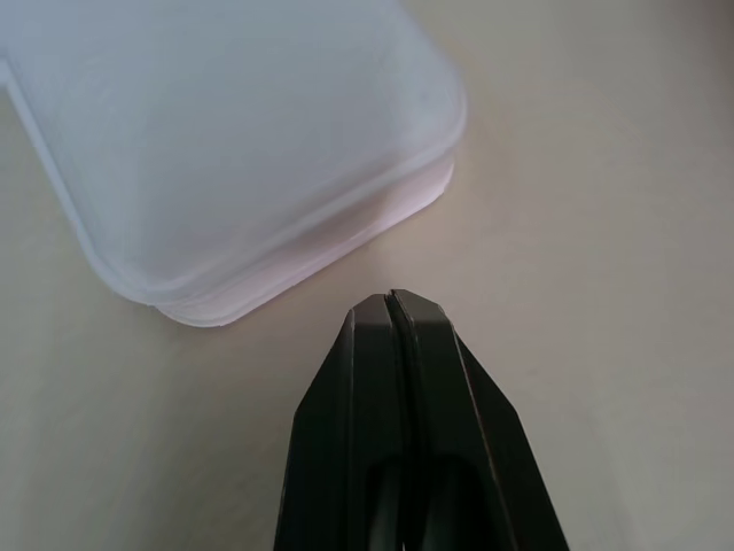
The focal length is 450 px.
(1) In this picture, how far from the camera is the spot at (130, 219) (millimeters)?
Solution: 98
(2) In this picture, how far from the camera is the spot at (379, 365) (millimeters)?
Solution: 66
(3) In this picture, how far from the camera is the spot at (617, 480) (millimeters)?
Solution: 95
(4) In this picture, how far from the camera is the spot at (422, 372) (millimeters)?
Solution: 63
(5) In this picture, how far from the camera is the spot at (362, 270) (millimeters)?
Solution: 110
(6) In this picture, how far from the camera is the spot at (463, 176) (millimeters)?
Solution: 116
